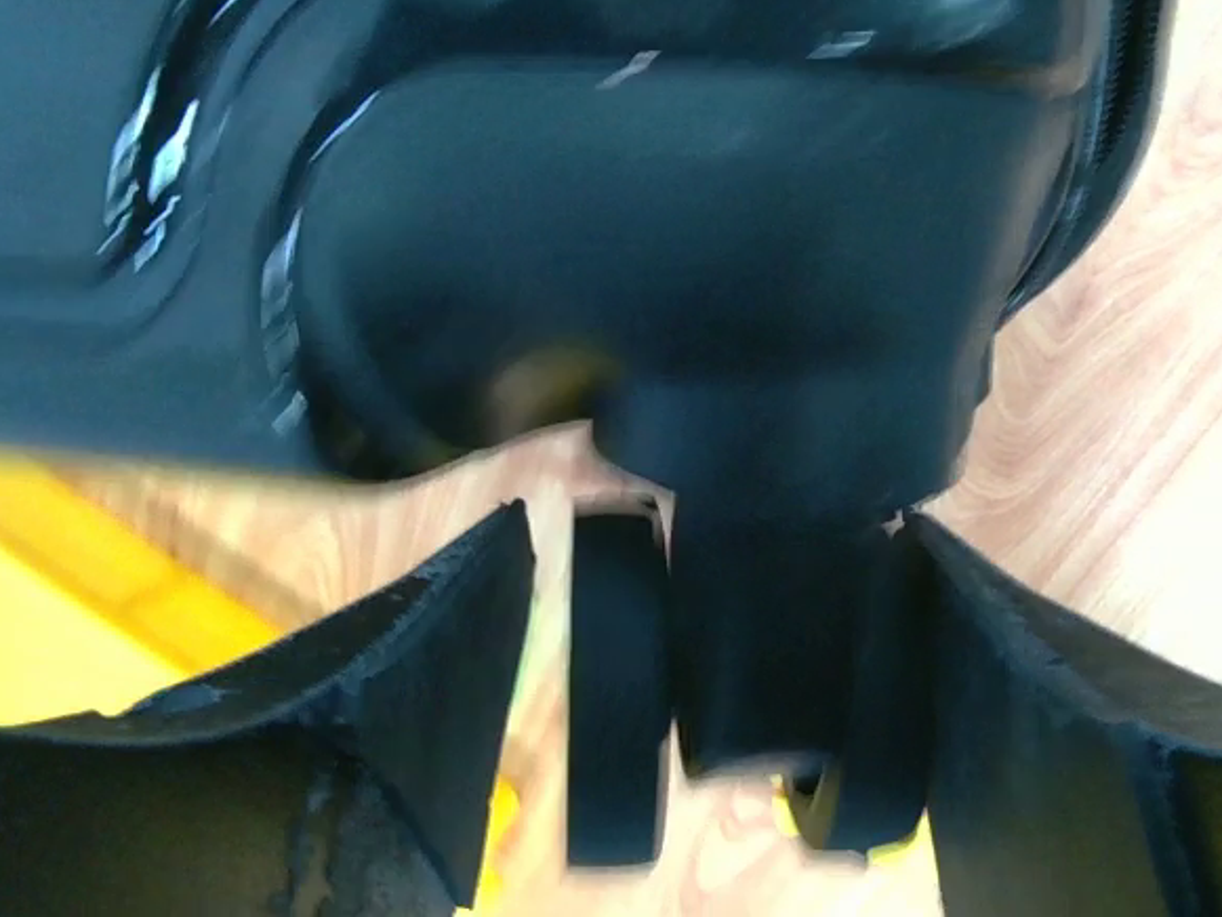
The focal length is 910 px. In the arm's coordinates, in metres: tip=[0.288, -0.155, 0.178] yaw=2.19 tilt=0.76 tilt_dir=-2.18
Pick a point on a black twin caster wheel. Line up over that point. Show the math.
Black twin caster wheel: pixel (751, 632)
Going straight down, the gripper lands at: (712, 528)
Gap right in the picture ≈ 0.019 m
Gap up in the picture ≈ 0.002 m
Picture right, in the arm's axes = (cos(yaw), sin(yaw)) = (cos(2.19), sin(2.19)) = (-0.580, 0.814)
Picture up, in the arm's axes = (-sin(yaw), cos(yaw)) = (-0.814, -0.580)
Move = gap right × picture right + gap up × picture up = 0.019 × (-0.580, 0.814) + 0.002 × (-0.814, -0.580) = (-0.013, 0.014) m
Goal = tip + move = (0.288, -0.155) + (-0.013, 0.014) = (0.275, -0.141) m
Distance to move = √((-0.013)² + 0.014²) = 0.019 m
Already lined up (within 0.02 m)? 0.019 < 0.02, so yes
